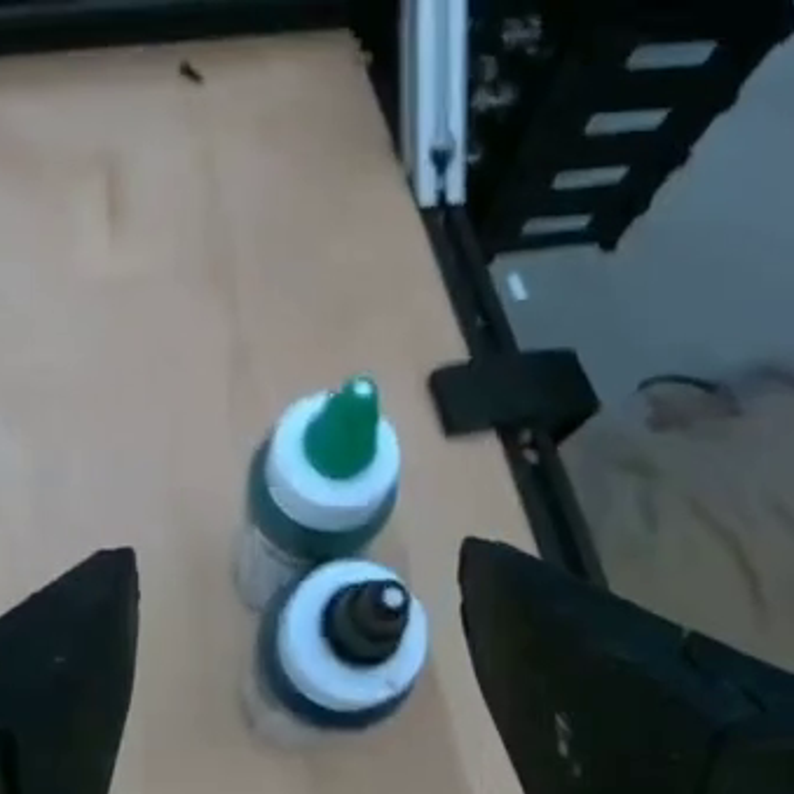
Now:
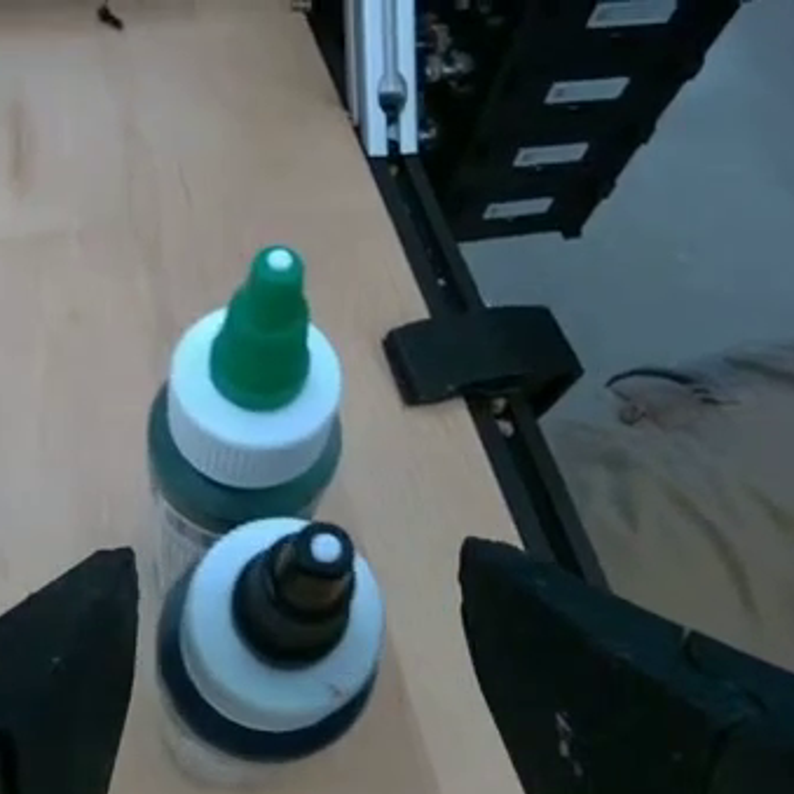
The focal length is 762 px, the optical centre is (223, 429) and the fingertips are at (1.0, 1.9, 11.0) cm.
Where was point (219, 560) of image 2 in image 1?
[311, 588]
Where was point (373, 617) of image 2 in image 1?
[420, 639]
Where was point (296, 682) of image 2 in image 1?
[361, 678]
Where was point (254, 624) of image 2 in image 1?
[334, 635]
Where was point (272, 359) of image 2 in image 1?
[352, 446]
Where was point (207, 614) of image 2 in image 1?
[299, 625]
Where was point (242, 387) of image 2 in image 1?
[328, 463]
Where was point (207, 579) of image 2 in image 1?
[302, 600]
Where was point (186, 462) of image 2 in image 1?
[280, 510]
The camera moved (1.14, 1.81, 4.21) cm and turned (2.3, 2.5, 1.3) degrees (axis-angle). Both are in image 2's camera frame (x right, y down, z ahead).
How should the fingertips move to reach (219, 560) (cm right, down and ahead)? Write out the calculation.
Same point in image 1: (311, 588)
Lens distortion: small
With the camera's turn undone = (311, 588) rotated by (-2.3, -2.5, -1.3) degrees = (282, 618)
Shift in x = 282 − 219 = 63 px
Pixels from centre = 282 − 223 = 59 px
Depth = (focal length × move right − pixels from centre × move ahead) ÷ shift = (762 × 1.14 − 59 × 4.21) ÷ 63 = (868.68 − 248.39) ÷ 63 = 620.29 ÷ 63 = 9.8 cm
Right of the camera = (x − centre x) × depth ÷ focal length = (219 − 223) × 9.8 ÷ 762 = -0.1 cm
Down from the camera = (y − centre y) × depth ÷ focal length = (560 − 429) × 9.8 ÷ 762 = 1.7 cm
Offset = (right, down, depth) − fingertips = (-0.1, 1.7, 9.8) − (1.0, 1.9, 11.0) = (-1.1, -0.2, -1.2) cm
Would the fingertips close on that exact spot? yes
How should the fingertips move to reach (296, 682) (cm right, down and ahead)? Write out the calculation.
Same point in image 1: (361, 678)
Lens distortion: small
With the camera's turn undone = (361, 678) rotated by (-2.3, -2.5, -1.3) degrees = (335, 708)
Shift in x = 335 − 296 = 39 px
Pixels from centre = 335 − 223 = 112 px
Depth = (focal length × move right − pixels from centre × move ahead) ÷ shift = (762 × 1.14 − 112 × 4.21) ÷ 39 = (868.68 − 471.52) ÷ 39 = 397.16 ÷ 39 = 10.2 cm
Right of the camera = (x − centre x) × depth ÷ focal length = (296 − 223) × 10.2 ÷ 762 = 1.0 cm
Down from the camera = (y − centre y) × depth ÷ focal length = (682 − 429) × 10.2 ÷ 762 = 3.4 cm
Offset = (right, down, depth) − fingertips = (1.0, 3.4, 10.2) − (1.0, 1.9, 11.0) = (0.0, 1.5, -0.8) cm
Would the fingertips close on that exact spot? maybe
